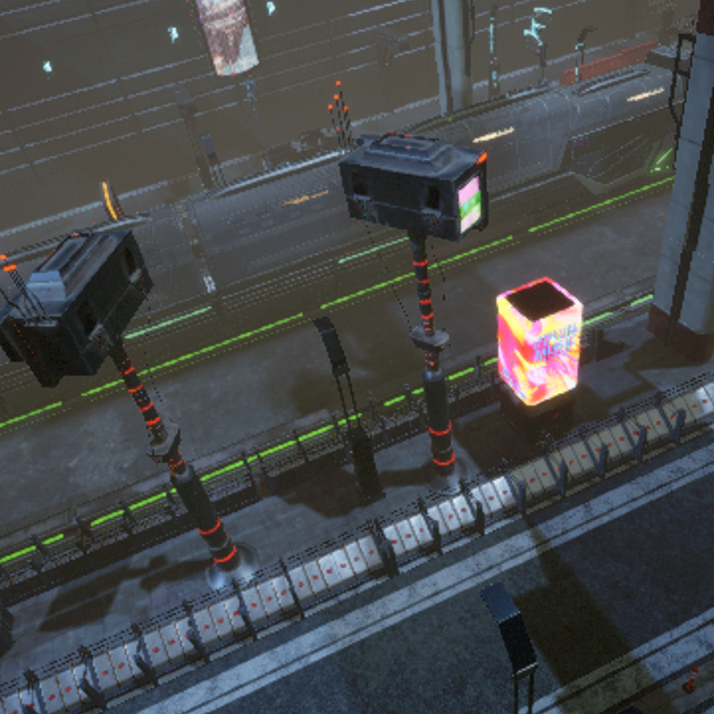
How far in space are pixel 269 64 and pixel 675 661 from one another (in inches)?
1354

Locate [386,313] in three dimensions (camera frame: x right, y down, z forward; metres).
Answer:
(1.19, -1.77, 25.77)

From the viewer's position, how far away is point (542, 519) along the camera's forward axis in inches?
636

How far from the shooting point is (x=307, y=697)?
1380 cm

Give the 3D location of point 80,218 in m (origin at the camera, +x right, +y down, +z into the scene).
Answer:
(-15.49, -7.72, 35.37)

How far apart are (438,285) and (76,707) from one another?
1916 centimetres

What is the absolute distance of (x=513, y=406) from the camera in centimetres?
1788

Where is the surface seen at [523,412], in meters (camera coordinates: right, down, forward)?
(4.56, 1.53, 17.43)

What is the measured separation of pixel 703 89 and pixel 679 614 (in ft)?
40.4

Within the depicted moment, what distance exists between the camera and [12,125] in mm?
33379

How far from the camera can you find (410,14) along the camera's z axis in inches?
1478

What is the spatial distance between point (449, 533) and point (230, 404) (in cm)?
1036

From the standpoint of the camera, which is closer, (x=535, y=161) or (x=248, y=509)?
(x=248, y=509)

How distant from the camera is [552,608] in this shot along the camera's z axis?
14393 millimetres

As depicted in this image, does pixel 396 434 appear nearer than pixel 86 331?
No

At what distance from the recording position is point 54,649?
51.4 ft

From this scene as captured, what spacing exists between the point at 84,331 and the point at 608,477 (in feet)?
43.9

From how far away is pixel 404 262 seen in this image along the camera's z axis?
25630mm

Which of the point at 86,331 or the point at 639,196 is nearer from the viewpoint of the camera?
the point at 86,331

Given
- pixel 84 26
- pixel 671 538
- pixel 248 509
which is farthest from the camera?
pixel 84 26

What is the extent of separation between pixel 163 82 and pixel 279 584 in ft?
96.3

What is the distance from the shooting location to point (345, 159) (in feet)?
40.4

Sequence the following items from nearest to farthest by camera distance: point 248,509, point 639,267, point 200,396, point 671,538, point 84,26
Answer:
point 671,538
point 248,509
point 200,396
point 639,267
point 84,26
